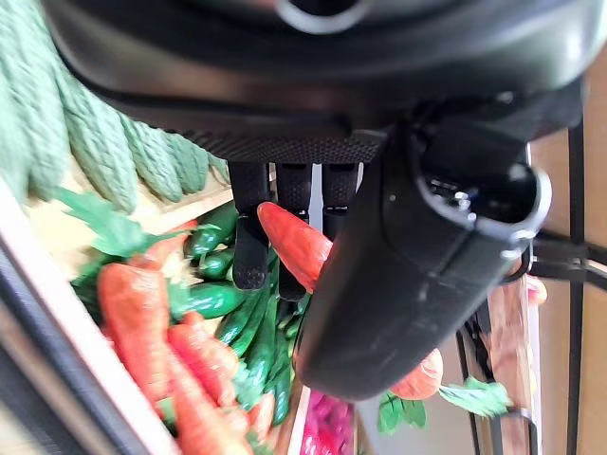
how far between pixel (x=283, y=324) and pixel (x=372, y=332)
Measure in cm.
47.6 cm
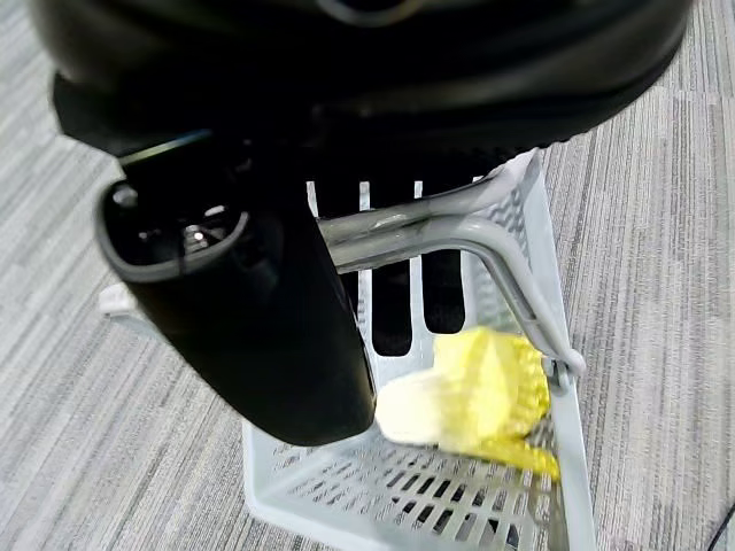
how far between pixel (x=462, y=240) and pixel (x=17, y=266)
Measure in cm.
129.7 cm
